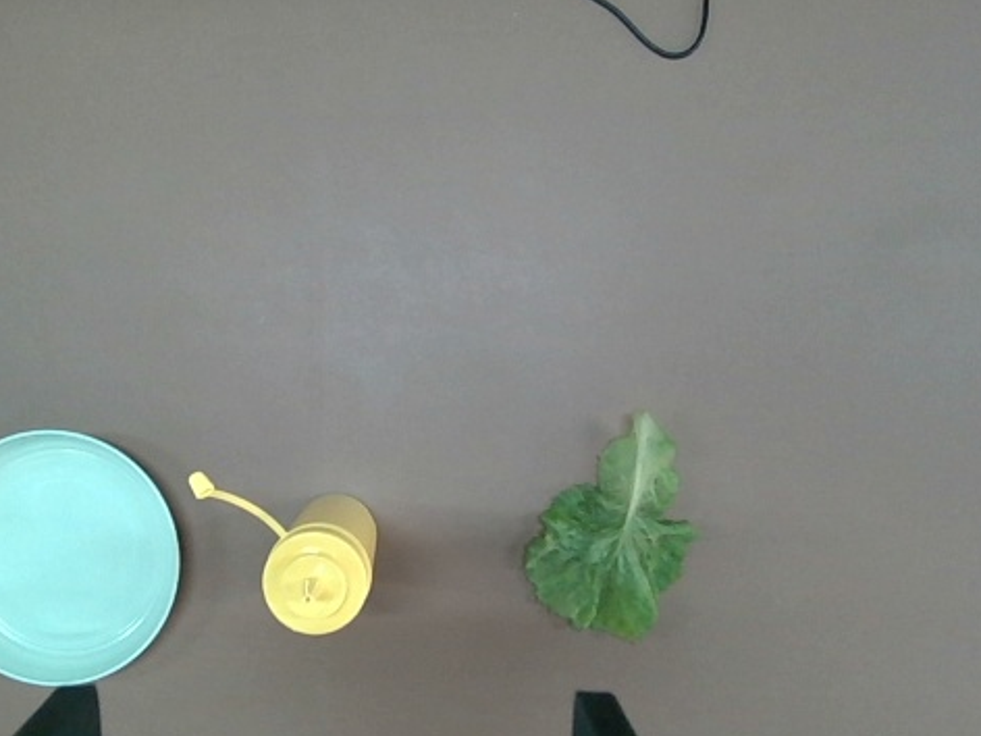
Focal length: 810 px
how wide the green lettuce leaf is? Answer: 13.3 cm
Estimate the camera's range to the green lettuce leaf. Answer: 60.7 cm
